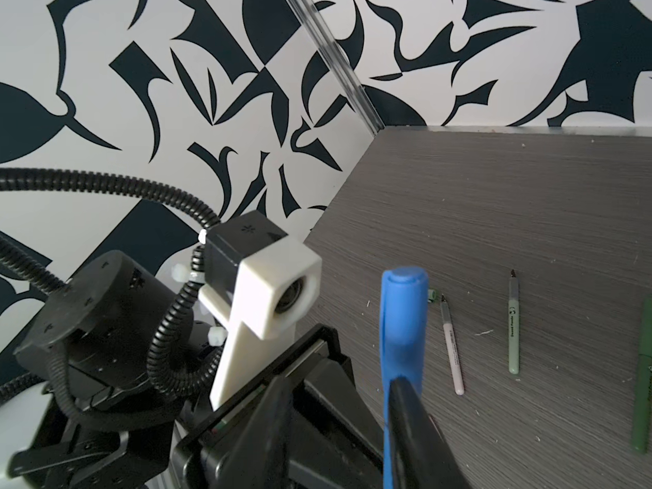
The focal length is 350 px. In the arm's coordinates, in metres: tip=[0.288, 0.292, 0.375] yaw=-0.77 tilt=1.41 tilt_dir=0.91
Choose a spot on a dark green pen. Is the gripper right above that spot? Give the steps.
Dark green pen: pixel (646, 375)
Going straight down, the gripper lands: below the image
Gap right in the image ~ 0.119 m
Gap up in the image ~ 0.113 m
Image right, in the arm's axes = (cos(yaw), sin(yaw)) = (cos(-0.77), sin(-0.77)) = (0.718, -0.696)
Image up, in the arm's axes = (-sin(yaw), cos(yaw)) = (0.696, 0.718)
Move = gap right * image right + gap up * image up = 0.119 * (0.718, -0.696) + 0.113 * (0.696, 0.718) = (0.164, -0.002) m
Target = tip + move = (0.288, 0.292) + (0.164, -0.002) = (0.452, 0.290) m
Distance to move = sqrt(0.164**2 + (-0.002)**2) = 0.164 m
Lined up (within 0.02 m)? 0.164 >= 0.02, so no
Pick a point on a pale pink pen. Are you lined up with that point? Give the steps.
Pale pink pen: pixel (452, 347)
Going straight down, the gripper lands: below the image
Gap right in the image ~ -0.051 m
Gap up in the image ~ 0.192 m
Image right, in the arm's axes = (cos(yaw), sin(yaw)) = (cos(-0.77), sin(-0.77)) = (0.718, -0.696)
Image up, in the arm's axes = (-sin(yaw), cos(yaw)) = (0.696, 0.718)
Move = gap right * image right + gap up * image up = -0.051 * (0.718, -0.696) + 0.192 * (0.696, 0.718) = (0.097, 0.173) m
Target = tip + move = (0.288, 0.292) + (0.097, 0.173) = (0.385, 0.465) m
Distance to move = sqrt(0.097**2 + 0.173**2) = 0.198 m
Lined up (within 0.02 m)? 0.198 >= 0.02, so no
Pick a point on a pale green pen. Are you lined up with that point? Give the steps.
Pale green pen: pixel (514, 326)
Going straight down, the gripper lands: below the image
Gap right in the image ~ 0.028 m
Gap up in the image ~ 0.191 m
Image right, in the arm's axes = (cos(yaw), sin(yaw)) = (cos(-0.77), sin(-0.77)) = (0.718, -0.696)
Image up, in the arm's axes = (-sin(yaw), cos(yaw)) = (0.696, 0.718)
Move = gap right * image right + gap up * image up = 0.028 * (0.718, -0.696) + 0.191 * (0.696, 0.718) = (0.153, 0.118) m
Target = tip + move = (0.288, 0.292) + (0.153, 0.118) = (0.441, 0.410) m
Distance to move = sqrt(0.153**2 + 0.118**2) = 0.193 m
Lined up (within 0.02 m)? 0.193 >= 0.02, so no
